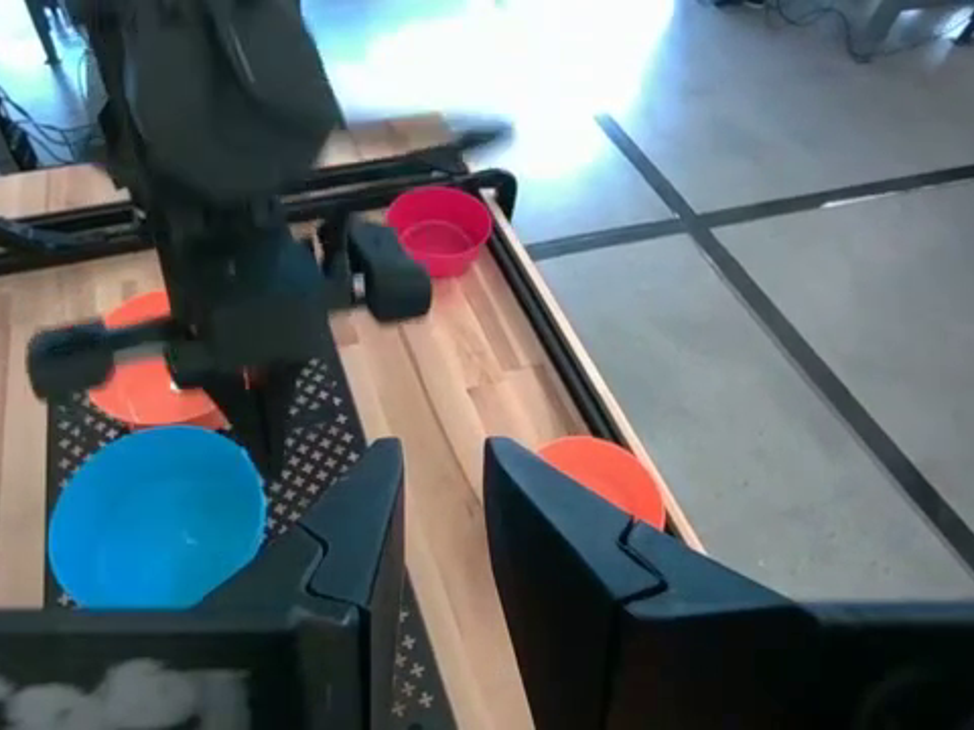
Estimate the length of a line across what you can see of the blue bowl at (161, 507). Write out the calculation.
True size ≈ 12.0 cm
Edge pixels: (53, 517), (264, 517)
Size in pixels = 264 − 53 = 211 px
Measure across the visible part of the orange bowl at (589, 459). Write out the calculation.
True size ≈ 10.2 cm
Edge pixels: (559, 439), (665, 506)
Size in pixels = √((665 − 559)² + (506 − 439)²) = 125 px
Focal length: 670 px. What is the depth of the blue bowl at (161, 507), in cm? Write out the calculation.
Distance = focal length × true size ÷ size in pixels = 670 × 12.0 ÷ 211 = 38.1 cm
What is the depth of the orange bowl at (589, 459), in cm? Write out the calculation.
Distance = focal length × true size ÷ size in pixels = 670 × 10.2 ÷ 125 = 54.7 cm
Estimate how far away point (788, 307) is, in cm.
190.1
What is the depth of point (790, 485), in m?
1.540
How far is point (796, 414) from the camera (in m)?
1.666
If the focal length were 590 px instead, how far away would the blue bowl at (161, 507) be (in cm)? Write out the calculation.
Distance = focal length × true size ÷ size in pixels = 590 × 12.0 ÷ 211 = 33.6 cm
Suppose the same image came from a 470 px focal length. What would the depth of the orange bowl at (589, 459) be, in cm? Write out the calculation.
Distance = focal length × true size ÷ size in pixels = 470 × 10.2 ÷ 125 = 38.4 cm
